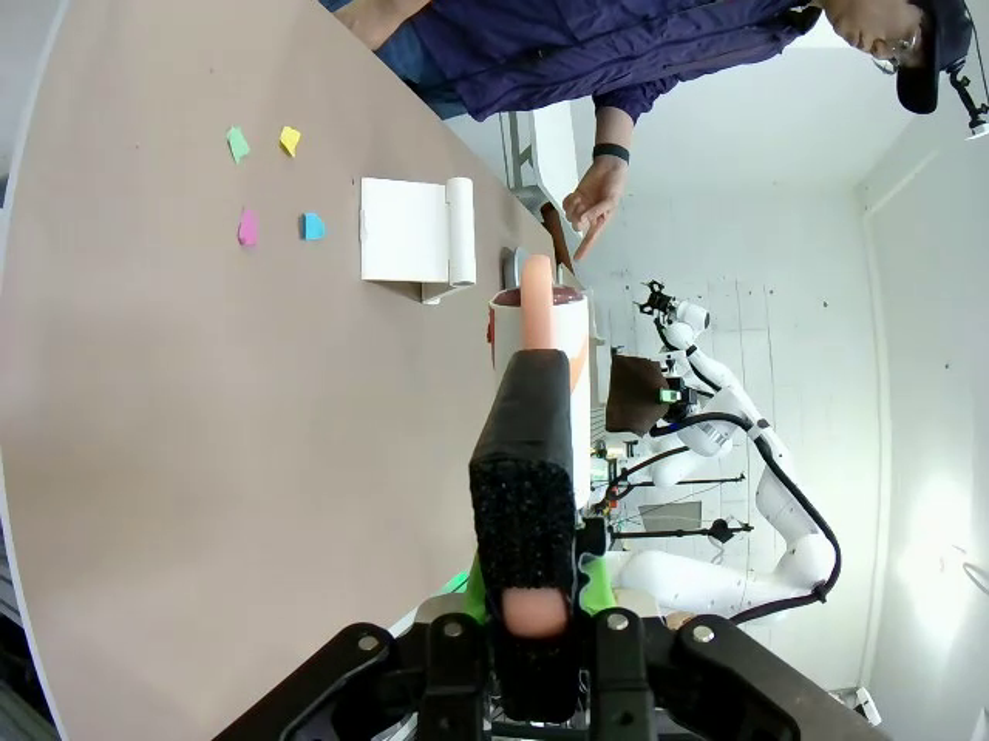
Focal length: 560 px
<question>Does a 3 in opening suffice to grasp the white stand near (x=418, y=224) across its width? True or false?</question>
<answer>False</answer>
